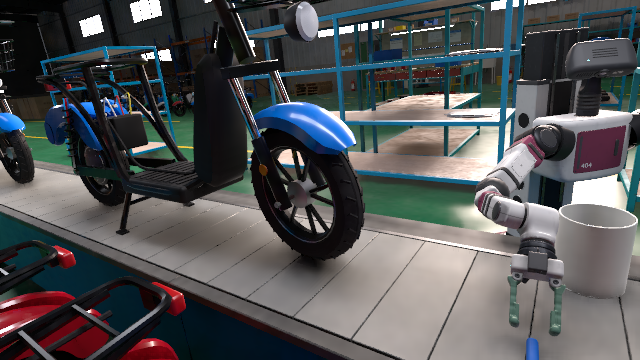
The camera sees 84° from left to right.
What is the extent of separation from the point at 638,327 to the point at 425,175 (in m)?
2.148

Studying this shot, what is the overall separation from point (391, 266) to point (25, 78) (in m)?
36.588

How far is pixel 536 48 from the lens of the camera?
1223 millimetres

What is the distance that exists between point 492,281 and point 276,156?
650mm

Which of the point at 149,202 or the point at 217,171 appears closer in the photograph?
the point at 217,171

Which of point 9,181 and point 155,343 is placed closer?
point 155,343

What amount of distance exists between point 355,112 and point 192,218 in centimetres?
238.8

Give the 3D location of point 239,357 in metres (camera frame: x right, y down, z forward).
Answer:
(-0.212, 0.467, 0.940)

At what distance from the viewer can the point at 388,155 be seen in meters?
3.512

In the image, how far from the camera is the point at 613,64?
1043mm

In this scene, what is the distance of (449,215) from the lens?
231.9 cm

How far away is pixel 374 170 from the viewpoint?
306.5cm

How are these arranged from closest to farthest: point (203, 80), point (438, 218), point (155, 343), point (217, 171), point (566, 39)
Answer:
point (155, 343)
point (203, 80)
point (217, 171)
point (566, 39)
point (438, 218)

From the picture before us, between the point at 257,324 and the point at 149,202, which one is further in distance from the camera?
the point at 149,202

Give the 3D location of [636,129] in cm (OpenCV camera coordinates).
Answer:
(100.7, -16.1, 113.7)

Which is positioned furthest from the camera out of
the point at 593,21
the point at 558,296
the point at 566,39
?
the point at 593,21

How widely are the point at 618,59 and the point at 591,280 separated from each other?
2.262ft

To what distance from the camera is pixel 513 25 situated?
11.052 meters

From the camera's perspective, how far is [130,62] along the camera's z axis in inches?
51.56

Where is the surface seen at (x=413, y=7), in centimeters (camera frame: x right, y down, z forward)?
(72.5, -133.8, 277.2)

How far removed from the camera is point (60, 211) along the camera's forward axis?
1707 mm

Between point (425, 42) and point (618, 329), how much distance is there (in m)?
6.910

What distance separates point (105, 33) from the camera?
77.101 feet
